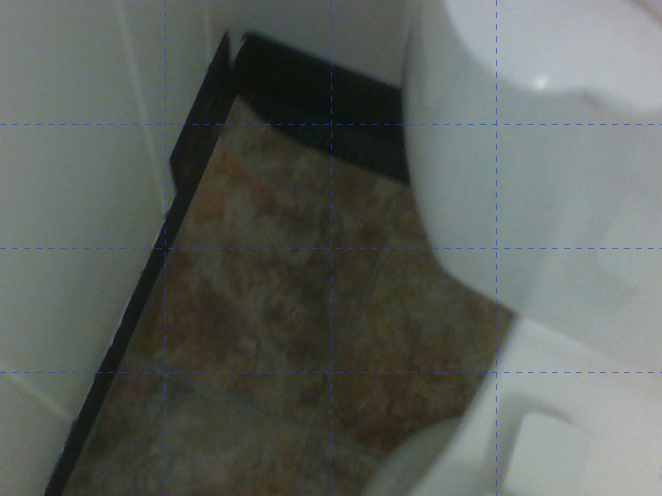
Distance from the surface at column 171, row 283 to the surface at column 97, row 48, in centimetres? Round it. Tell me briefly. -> Best guess: 38 centimetres.
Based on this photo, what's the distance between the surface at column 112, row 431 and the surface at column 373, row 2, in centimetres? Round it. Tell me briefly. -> About 42 centimetres.
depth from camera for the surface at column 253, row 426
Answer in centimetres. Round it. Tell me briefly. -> I'd say 87 centimetres.
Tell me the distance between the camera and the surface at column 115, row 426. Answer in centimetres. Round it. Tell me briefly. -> 86 centimetres or so.
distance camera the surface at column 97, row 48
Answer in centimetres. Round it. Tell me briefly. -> I'd estimate 56 centimetres.
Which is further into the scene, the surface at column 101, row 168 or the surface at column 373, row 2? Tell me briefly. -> The surface at column 373, row 2, I'd say.
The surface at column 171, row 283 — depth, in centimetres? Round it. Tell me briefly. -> Somewhere near 91 centimetres.
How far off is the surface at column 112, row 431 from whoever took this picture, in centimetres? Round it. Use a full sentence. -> The camera is 86 centimetres from the surface at column 112, row 431.
